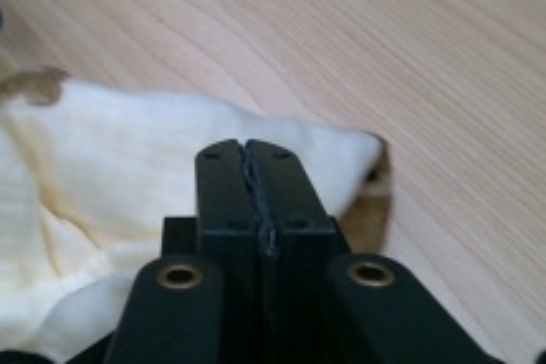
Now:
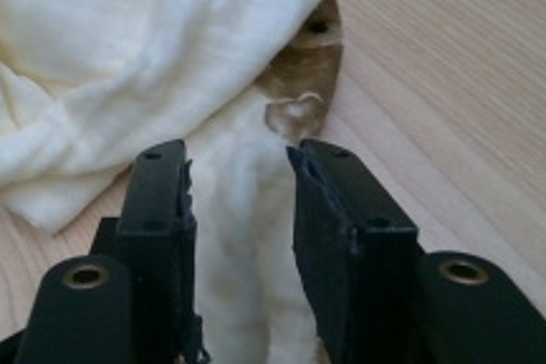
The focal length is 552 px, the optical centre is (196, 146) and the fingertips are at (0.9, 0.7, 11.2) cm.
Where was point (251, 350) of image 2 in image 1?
out of view
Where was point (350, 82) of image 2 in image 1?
[399, 233]
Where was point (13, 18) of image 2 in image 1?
[60, 165]
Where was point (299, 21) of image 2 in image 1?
[355, 182]
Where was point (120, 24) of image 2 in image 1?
[170, 179]
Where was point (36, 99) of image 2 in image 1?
[78, 247]
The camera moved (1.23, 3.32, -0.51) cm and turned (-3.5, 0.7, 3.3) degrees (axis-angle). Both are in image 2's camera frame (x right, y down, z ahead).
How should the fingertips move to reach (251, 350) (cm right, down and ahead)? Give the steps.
Match in image 1: out of view, so can't triangulate
Depth ≈ 11.7 cm
Right of the camera = (x − centre x) × depth ÷ focal length = (251 − 196) × 11.7 ÷ 552 = 1.2 cm
Down from the camera = (y − centre y) × depth ÷ focal length = (350 − 146) × 11.7 ÷ 552 = 4.3 cm
Offset = (right, down, depth) − fingertips = (1.2, 4.3, 11.7) − (0.9, 0.7, 11.2) = (0.3, 3.6, 0.5) cm
Between the fingers? no
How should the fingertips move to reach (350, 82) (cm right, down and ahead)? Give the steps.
Match in image 1: (399, 233)
Lens distortion: small
Corrected for the turn = (399, 233) rotated by (3.5, -0.7, -3.3) degrees = (394, 187)
Disparity in y = 187 − 82 = 105 px
Pixels from centre = 187 − 146 = 41 px
Depth = (focal length × move down − pixels from centre × move ahead) ÷ disparity = (552 × 3.32 − 41 × (-0.51)) ÷ 105 = (1832.64 − (-20.91)) ÷ 105 = 1853.55 ÷ 105 = 17.7 cm
Right of the camera = (x − centre x) × depth ÷ focal length = (350 − 196) × 17.7 ÷ 552 = 4.9 cm
Down from the camera = (y − centre y) × depth ÷ focal length = (82 − 146) × 17.7 ÷ 552 = -2.1 cm
Offset = (right, down, depth) − fingertips = (4.9, -2.1, 17.7) − (0.9, 0.7, 11.2) = (4.0, -2.8, 6.5) cm
Between the fingers? no
